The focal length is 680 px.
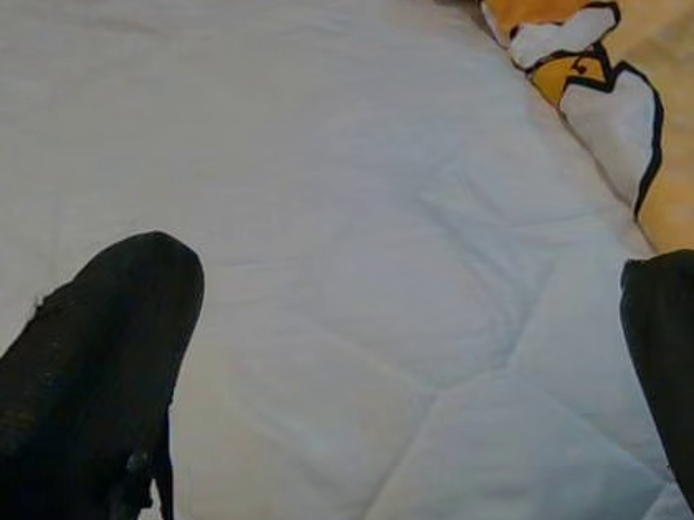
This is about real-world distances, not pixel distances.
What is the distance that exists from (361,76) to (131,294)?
49.3cm

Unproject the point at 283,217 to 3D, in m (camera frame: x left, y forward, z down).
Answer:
(0.039, 0.416, -0.026)

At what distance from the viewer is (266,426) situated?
0.314m

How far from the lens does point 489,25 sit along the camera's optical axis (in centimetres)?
56.7

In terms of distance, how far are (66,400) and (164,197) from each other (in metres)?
0.397

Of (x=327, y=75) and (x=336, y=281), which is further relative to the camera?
(x=327, y=75)

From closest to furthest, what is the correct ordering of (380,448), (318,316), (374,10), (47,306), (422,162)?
(47,306)
(380,448)
(318,316)
(422,162)
(374,10)

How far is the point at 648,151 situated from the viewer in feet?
1.260

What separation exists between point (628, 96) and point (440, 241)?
0.496 feet

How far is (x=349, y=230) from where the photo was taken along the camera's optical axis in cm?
40.1

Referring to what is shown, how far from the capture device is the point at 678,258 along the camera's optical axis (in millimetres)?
90

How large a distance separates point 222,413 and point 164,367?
24.2cm

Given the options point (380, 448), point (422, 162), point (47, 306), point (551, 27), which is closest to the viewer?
point (47, 306)

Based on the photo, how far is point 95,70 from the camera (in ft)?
2.014

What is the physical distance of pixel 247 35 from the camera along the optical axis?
63.7cm

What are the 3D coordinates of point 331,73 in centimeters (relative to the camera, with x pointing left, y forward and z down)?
(1.3, 55.7, -15.6)

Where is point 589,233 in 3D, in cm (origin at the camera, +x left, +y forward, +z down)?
(-13.8, 38.1, -1.5)

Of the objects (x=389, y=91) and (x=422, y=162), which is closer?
(x=422, y=162)

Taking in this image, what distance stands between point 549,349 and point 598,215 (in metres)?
0.103

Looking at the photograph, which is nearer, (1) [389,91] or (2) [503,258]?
(2) [503,258]

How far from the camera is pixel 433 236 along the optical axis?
390 mm

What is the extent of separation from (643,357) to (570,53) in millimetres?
425

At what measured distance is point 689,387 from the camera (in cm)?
8.1
